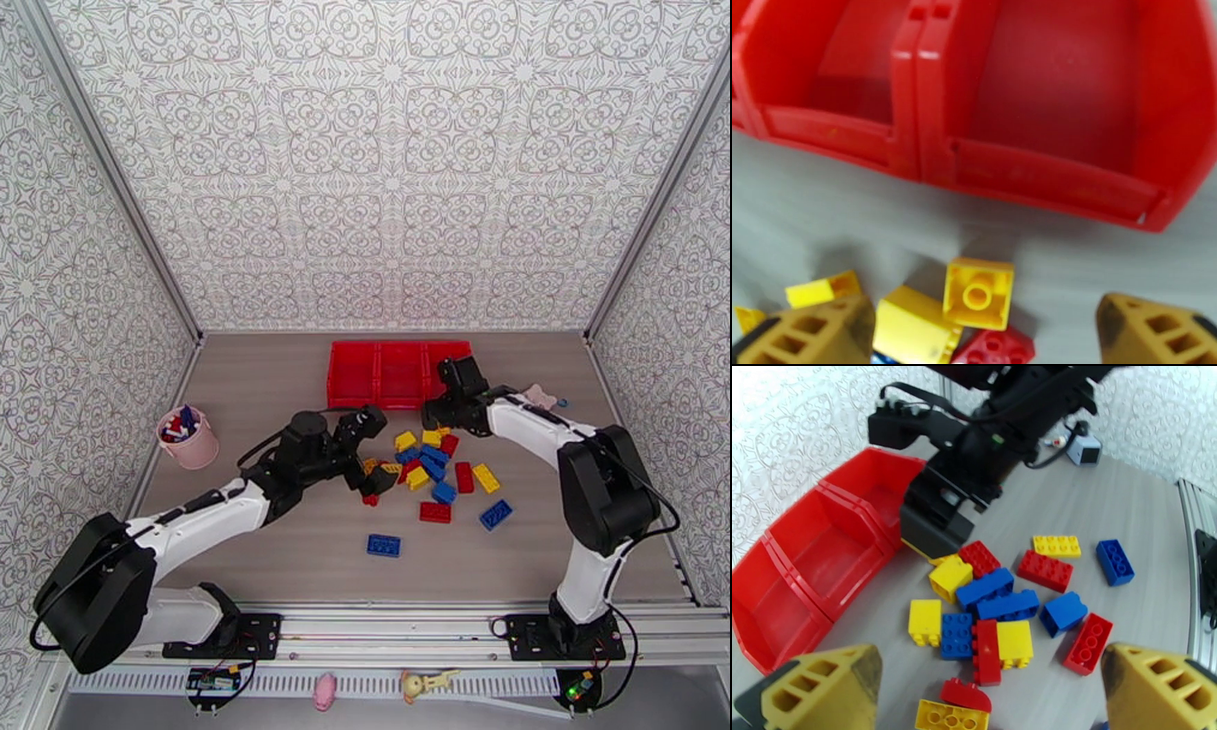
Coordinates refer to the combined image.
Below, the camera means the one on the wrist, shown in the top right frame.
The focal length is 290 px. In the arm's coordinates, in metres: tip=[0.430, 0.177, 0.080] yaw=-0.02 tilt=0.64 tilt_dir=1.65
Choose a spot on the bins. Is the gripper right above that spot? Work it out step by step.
Bins: pixel (1053, 189)
Spot straight below the gripper: (1000, 284)
Gap right in the picture ≈ 0.023 m
Gap up in the picture ≈ 0.044 m
Picture right, in the arm's axes = (cos(yaw), sin(yaw)) = (cos(-0.02), sin(-0.02)) = (1.000, -0.020)
Picture up, in the arm's axes = (-sin(yaw), cos(yaw)) = (0.020, 1.000)
Move = gap right * picture right + gap up * picture up = 0.023 * (1.000, -0.020) + 0.044 * (0.020, 1.000) = (0.024, 0.044) m
Target = tip + move = (0.430, 0.177) + (0.024, 0.044) = (0.454, 0.221) m
Length of the move = sqrt(0.024^2 + 0.044^2) = 0.050 m
Lined up (within 0.02 m)? 0.050 >= 0.02, so no
